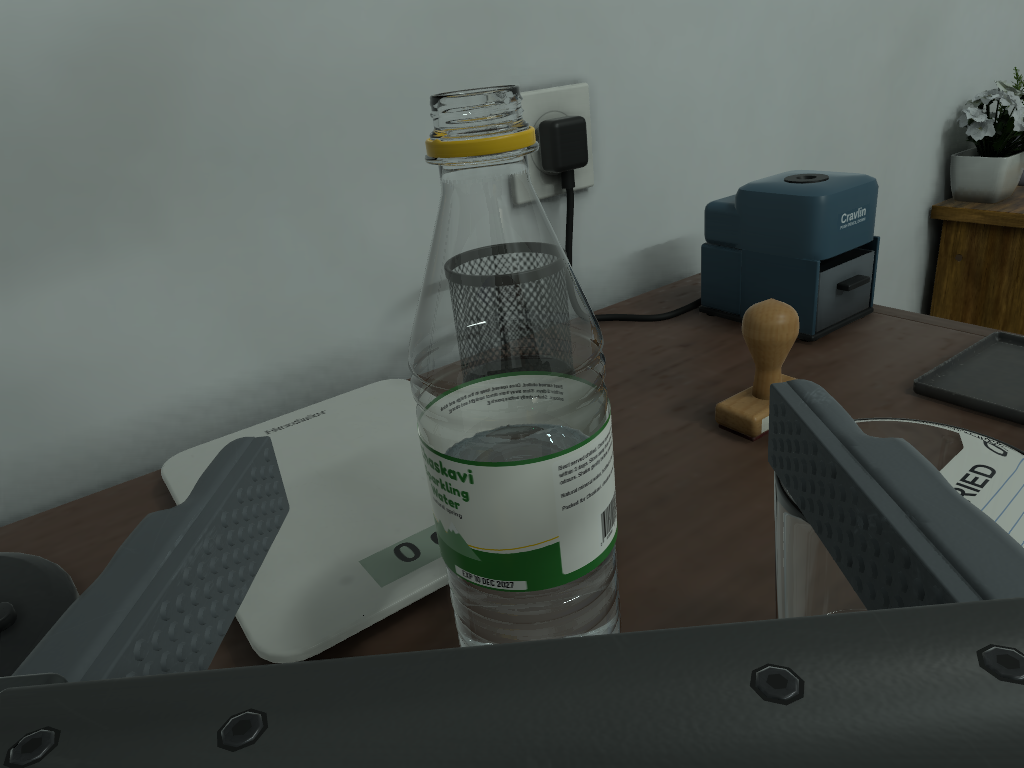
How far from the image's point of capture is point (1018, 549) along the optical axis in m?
0.098

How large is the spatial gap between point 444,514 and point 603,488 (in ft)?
0.172

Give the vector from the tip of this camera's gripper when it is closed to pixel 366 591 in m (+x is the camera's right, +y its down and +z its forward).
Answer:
(-0.065, 0.075, 0.147)

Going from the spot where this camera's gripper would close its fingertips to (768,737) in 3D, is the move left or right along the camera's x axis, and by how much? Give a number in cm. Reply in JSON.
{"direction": "right", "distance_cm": 2.0}

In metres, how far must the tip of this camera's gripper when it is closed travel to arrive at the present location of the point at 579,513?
0.071

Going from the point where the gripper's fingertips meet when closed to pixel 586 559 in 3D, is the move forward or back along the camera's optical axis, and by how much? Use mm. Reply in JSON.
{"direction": "forward", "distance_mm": 72}

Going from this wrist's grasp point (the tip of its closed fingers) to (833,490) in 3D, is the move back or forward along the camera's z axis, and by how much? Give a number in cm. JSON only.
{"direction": "back", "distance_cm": 3.7}

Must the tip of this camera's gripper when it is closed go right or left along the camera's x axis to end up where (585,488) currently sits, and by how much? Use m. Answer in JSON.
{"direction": "right", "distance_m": 0.021}

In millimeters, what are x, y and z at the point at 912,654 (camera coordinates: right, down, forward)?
(38, 25, 67)

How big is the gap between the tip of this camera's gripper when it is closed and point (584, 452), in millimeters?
61

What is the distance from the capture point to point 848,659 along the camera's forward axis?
0.068 m

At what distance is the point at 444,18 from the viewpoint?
51.1 centimetres

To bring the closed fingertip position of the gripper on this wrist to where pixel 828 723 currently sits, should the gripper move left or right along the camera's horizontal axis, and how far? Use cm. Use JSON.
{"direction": "right", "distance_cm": 2.5}

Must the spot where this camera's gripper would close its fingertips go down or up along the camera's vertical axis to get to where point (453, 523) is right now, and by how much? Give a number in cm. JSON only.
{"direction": "down", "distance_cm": 3.1}

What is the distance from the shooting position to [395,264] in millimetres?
544

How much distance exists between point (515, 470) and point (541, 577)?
0.135ft

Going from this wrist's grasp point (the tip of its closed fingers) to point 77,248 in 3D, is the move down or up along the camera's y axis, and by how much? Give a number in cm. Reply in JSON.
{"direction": "up", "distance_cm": 9.4}

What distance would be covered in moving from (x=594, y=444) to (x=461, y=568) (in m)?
0.063

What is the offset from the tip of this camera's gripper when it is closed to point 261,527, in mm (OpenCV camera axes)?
(-54, 15, -13)

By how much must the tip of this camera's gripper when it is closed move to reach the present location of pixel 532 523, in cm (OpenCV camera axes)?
(0.4, 2.9, 5.8)
